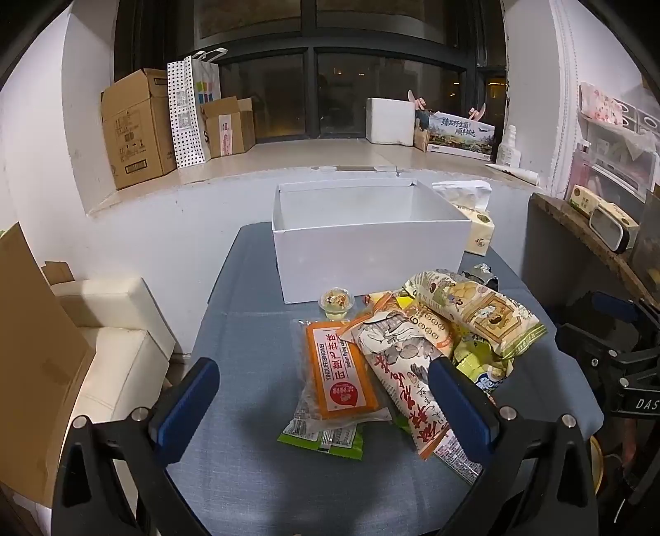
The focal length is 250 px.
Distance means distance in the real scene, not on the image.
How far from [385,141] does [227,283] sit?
75.6 centimetres

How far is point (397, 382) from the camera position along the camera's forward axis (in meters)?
0.207

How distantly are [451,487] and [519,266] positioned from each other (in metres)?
0.850

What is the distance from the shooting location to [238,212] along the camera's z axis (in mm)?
567

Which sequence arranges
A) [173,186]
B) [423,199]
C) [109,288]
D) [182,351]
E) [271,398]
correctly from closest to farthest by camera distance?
[271,398] < [423,199] < [173,186] < [109,288] < [182,351]

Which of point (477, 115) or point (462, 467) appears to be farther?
point (477, 115)

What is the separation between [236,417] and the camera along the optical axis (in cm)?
23.4

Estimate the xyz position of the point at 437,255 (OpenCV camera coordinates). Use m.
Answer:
(0.166, -0.044, 0.352)

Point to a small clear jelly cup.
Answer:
[338,303]

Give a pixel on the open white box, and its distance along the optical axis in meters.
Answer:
(367,247), 0.324 meters

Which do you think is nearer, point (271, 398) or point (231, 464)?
point (231, 464)

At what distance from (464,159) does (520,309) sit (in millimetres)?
757

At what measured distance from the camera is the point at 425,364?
7.91 inches

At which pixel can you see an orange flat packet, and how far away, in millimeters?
[340,372], 245 millimeters

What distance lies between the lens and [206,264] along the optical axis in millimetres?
655

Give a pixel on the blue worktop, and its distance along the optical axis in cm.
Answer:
(255, 338), 32.1 cm

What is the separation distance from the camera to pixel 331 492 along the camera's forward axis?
6.87 inches

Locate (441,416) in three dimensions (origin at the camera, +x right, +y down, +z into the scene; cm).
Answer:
(9.2, 10.5, 16.9)

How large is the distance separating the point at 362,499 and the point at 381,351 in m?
0.147

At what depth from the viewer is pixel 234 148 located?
0.735 metres

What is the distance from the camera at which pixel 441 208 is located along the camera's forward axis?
1.313 ft

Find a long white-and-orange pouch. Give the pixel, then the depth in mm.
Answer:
(409, 367), 206 mm
